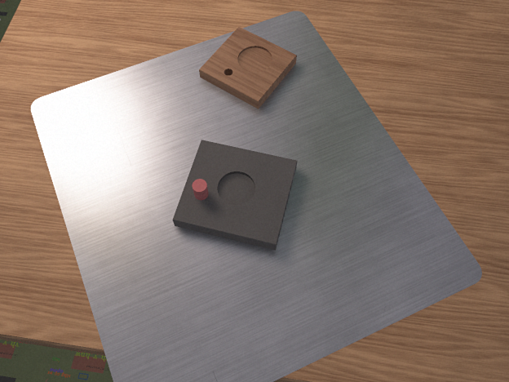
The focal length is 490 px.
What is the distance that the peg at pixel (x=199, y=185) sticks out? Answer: 1.9 cm
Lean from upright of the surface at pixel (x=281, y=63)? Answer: 90 deg
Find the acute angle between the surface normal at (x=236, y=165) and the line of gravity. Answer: 0 deg
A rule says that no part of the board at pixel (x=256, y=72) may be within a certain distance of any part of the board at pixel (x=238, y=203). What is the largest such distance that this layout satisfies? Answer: 6.7 cm
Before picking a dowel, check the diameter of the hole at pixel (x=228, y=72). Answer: 1.1 cm
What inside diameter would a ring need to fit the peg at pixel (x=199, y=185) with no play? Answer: 1.5 cm
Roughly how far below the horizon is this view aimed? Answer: 63 deg
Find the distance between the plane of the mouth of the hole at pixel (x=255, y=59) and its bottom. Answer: 0.3 cm
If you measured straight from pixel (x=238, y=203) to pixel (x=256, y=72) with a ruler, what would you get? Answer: 17.5 cm
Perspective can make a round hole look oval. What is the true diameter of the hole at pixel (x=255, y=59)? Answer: 4.2 cm
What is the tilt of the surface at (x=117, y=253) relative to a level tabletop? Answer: 0 deg
